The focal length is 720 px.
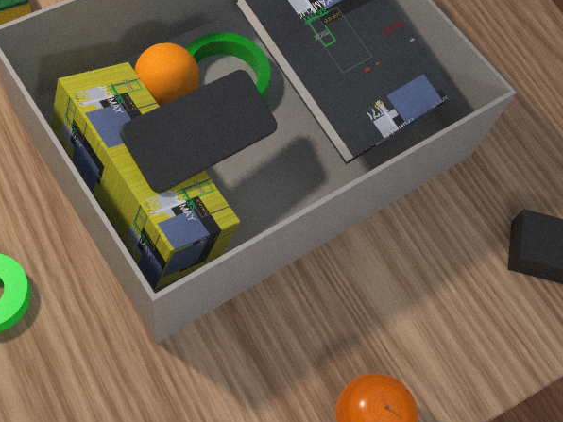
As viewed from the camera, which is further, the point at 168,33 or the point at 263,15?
the point at 168,33

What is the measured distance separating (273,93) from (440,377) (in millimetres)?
349

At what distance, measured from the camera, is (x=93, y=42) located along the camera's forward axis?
0.739 meters

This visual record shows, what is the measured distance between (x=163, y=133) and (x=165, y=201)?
6.2 centimetres

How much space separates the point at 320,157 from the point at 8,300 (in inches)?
13.52

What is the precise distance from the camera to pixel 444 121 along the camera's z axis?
2.639 ft

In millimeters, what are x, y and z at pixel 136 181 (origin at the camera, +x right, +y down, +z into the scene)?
(-128, -26, 633)

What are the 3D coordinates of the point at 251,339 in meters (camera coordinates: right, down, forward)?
(-0.028, 0.121, 0.675)

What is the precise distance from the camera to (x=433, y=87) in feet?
2.324

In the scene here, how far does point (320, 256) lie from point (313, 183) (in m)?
0.081

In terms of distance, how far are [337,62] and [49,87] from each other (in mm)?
306

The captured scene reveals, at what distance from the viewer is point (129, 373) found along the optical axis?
25.44 inches

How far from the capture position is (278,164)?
0.759 meters

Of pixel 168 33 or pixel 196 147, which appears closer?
pixel 196 147

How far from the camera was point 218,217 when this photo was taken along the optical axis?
0.643m

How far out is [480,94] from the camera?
0.733 m

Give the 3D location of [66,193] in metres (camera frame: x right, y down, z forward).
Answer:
(-0.209, -0.017, 0.695)

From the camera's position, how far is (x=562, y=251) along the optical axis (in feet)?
2.382

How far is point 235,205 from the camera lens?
28.78 inches

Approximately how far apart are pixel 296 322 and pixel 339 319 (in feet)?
0.140
